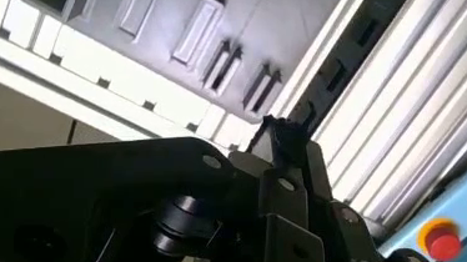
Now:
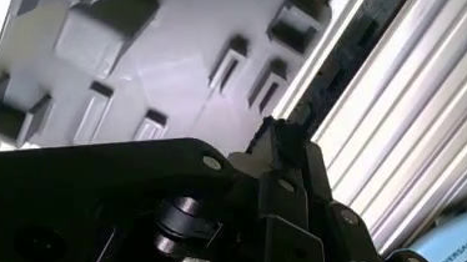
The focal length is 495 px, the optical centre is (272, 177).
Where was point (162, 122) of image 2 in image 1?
[222, 3]
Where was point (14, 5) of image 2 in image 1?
out of view
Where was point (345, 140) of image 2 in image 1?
[418, 33]
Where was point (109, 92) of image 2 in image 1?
out of view
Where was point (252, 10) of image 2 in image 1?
out of view
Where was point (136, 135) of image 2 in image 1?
[192, 18]
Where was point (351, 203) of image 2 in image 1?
[420, 110]
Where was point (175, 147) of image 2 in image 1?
on the gripper
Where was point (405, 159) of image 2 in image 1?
out of view
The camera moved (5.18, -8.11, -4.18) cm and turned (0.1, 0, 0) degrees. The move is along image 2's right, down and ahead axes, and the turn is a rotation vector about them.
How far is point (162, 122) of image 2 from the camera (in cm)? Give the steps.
Match in image 1: (222, 3)
Lens distortion: small
Without the rotation = (222, 3) rotated by (-0.1, 0, 0) degrees = (222, 4)
Disparity in y = 4 - 122 = -118 px
Pixels from centre = 4 - 177 = -173 px
Depth = (focal length * move down - pixels from centre * move ahead) / disparity = (495 * (-8.11) - (-173) * (-4.18)) / (-118) = (-4014.45 - 723.14) / (-118) = -4737.59 / (-118) = 40.1 cm
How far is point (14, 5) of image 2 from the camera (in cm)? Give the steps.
Match in image 1: out of view, so can't triangulate
Estimated depth: about 32.4 cm
